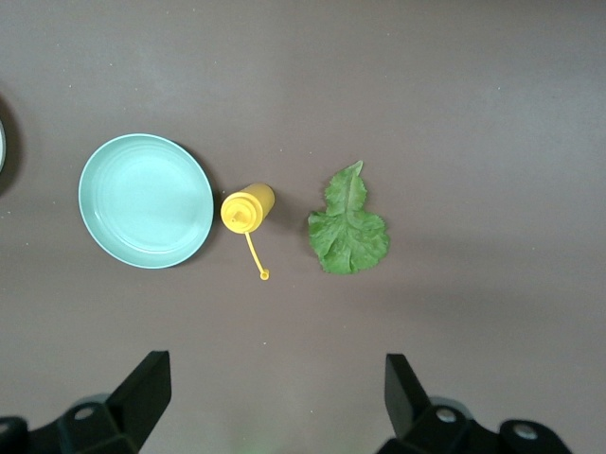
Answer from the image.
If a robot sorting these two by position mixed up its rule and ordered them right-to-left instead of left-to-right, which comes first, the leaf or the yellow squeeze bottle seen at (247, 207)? the leaf
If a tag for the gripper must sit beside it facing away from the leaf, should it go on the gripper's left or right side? left
